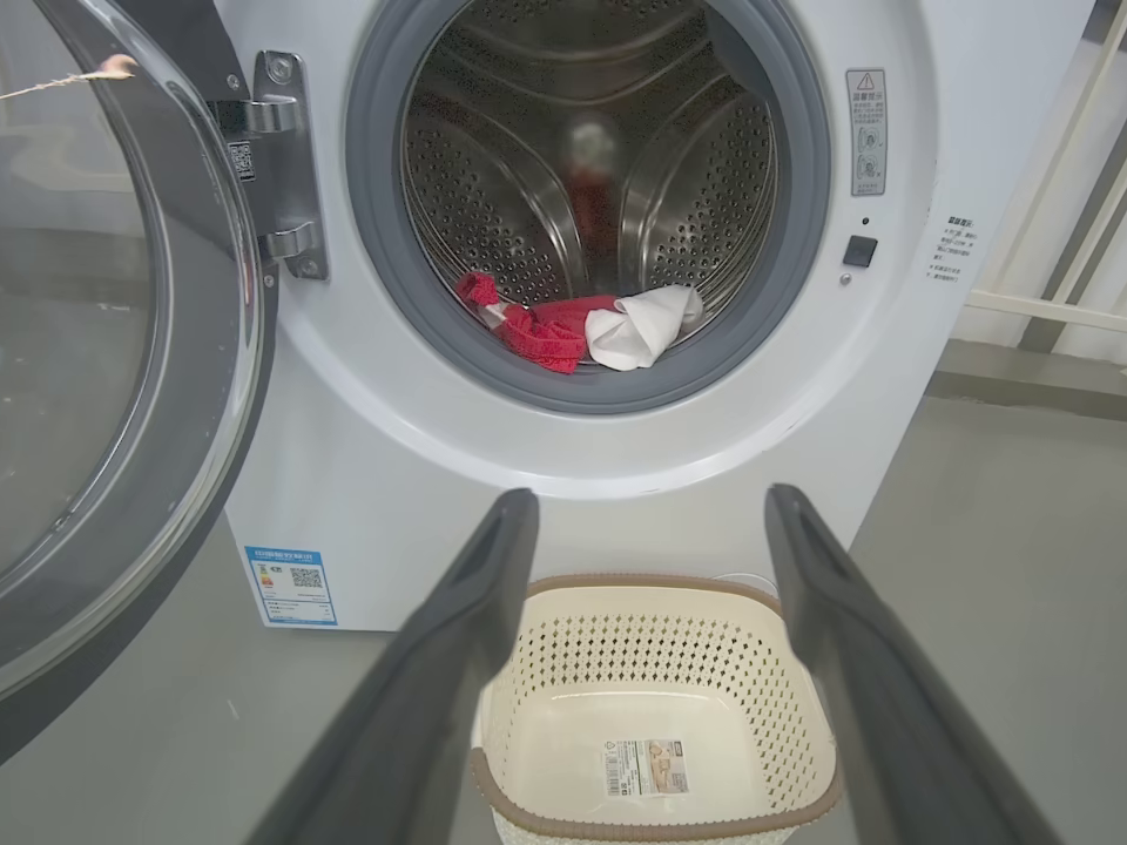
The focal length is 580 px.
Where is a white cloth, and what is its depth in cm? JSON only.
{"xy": [635, 330], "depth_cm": 53.8}
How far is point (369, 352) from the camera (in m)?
0.462
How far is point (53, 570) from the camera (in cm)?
25.7
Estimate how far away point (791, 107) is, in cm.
38.9
